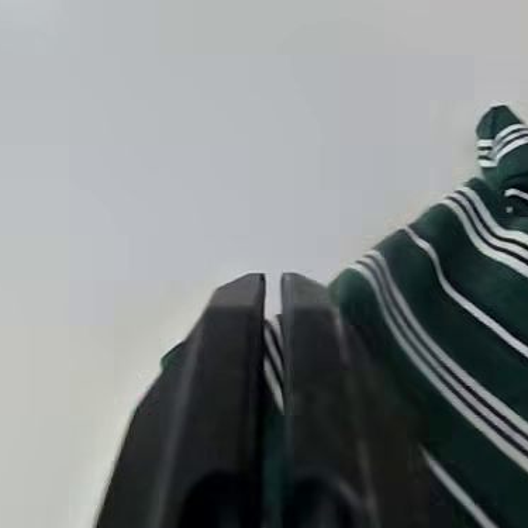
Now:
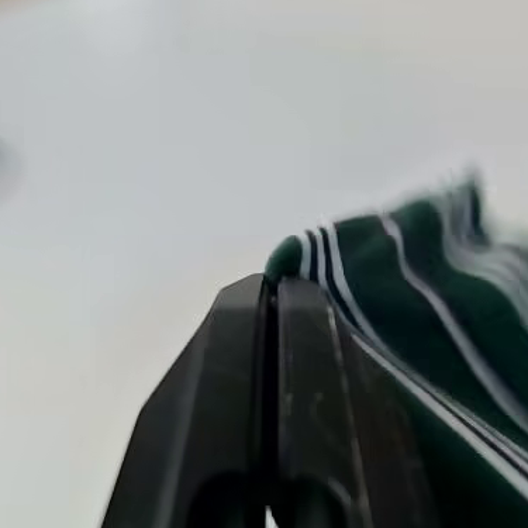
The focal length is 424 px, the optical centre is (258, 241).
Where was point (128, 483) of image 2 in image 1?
on the gripper
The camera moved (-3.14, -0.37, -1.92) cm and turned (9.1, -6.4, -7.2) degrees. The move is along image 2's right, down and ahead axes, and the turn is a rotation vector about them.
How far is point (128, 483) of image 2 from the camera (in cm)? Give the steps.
In image 1: it moves with the camera, so can't triangulate
Depth ≈ 5.6 cm
